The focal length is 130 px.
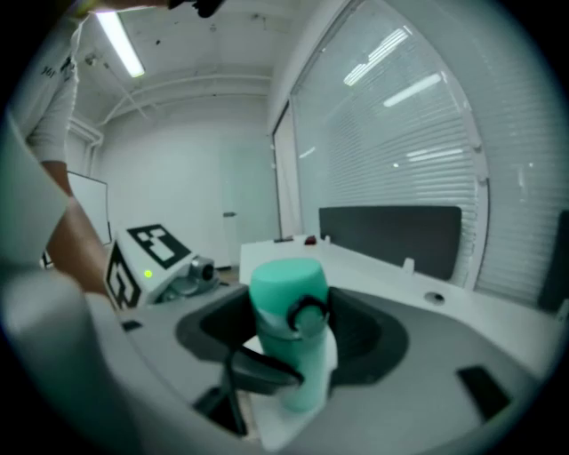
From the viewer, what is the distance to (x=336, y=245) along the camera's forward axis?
84.4cm

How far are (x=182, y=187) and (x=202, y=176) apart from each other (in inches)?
16.14

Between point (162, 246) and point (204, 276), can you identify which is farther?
point (204, 276)

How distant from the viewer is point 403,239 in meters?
0.424

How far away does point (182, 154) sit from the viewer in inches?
75.94

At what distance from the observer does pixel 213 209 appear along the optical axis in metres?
2.227

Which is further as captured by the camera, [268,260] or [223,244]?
[223,244]

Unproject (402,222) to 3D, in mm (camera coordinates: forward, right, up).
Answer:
(423, 450, 3)

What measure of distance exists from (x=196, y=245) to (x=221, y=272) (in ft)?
2.249

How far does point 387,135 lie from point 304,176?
0.837 m

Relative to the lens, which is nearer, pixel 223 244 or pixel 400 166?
pixel 400 166

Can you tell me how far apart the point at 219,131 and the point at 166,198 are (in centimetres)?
159.2

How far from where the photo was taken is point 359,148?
0.606 m

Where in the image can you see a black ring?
(308, 314)

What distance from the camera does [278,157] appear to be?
235.1cm

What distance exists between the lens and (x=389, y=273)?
43.1cm

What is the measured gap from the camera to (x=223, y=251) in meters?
2.350

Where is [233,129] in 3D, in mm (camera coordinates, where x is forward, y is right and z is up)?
(2166, -1021, 1819)
